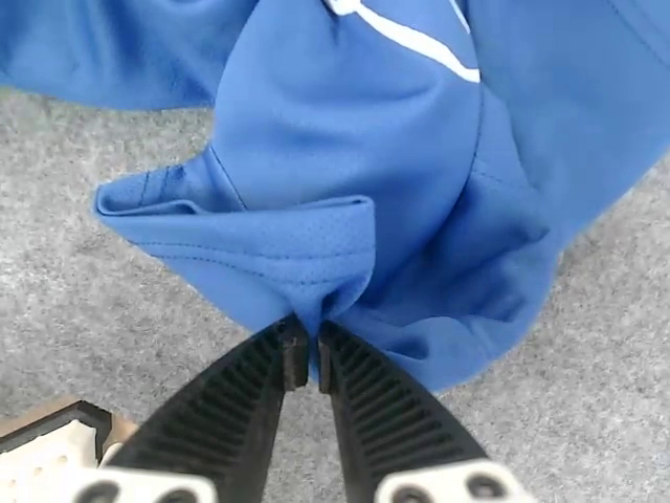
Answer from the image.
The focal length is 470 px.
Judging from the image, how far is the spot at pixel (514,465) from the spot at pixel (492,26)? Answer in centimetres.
Looks like 19.6 centimetres.
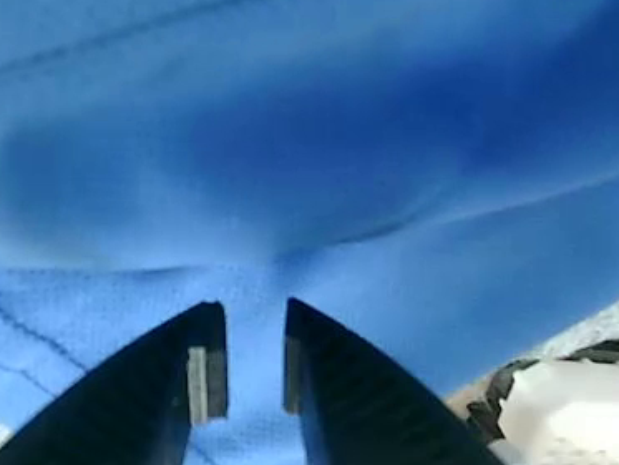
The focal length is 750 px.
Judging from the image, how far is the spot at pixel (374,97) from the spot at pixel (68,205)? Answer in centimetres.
Looks like 5.2 centimetres.
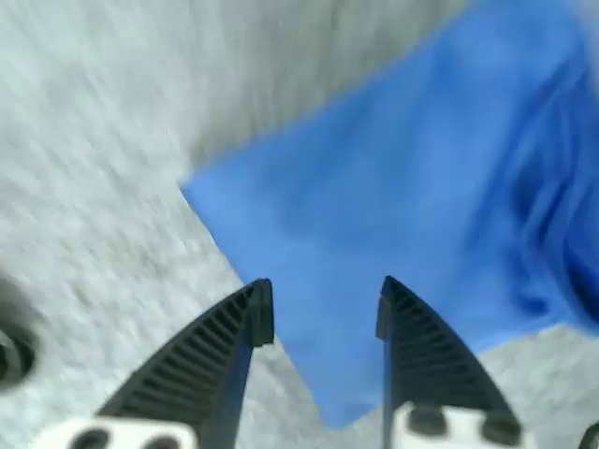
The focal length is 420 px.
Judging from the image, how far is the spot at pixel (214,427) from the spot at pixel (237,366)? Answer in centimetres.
Looks like 2.2 centimetres.
